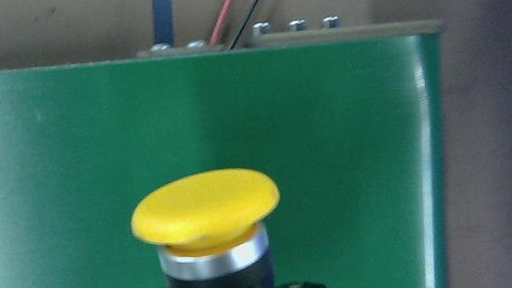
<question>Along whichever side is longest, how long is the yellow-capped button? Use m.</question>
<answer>0.042</answer>
